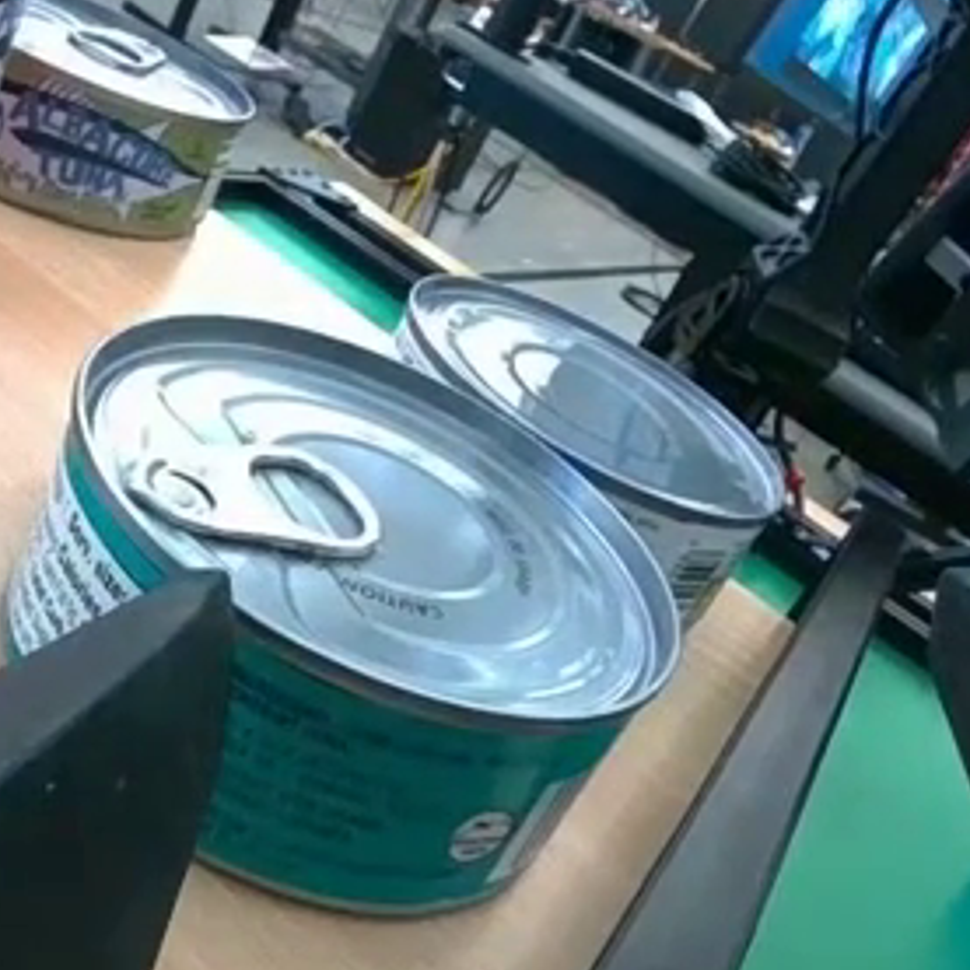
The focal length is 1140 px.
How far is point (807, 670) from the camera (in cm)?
16.2
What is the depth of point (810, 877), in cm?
44.4
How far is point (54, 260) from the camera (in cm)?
24.2
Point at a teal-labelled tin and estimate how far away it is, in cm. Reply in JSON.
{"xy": [337, 600], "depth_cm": 12.8}
